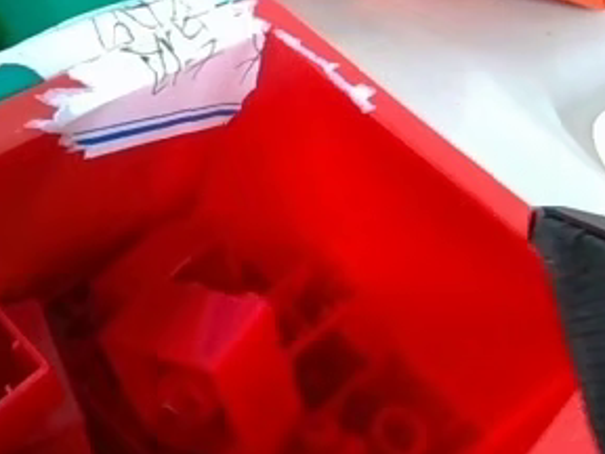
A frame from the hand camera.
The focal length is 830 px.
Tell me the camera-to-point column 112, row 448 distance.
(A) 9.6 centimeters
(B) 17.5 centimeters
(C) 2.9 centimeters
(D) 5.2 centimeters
(B)
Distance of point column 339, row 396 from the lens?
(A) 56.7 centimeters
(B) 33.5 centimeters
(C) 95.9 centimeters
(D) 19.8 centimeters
(D)
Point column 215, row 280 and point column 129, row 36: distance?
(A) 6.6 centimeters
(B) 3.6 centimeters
(A)
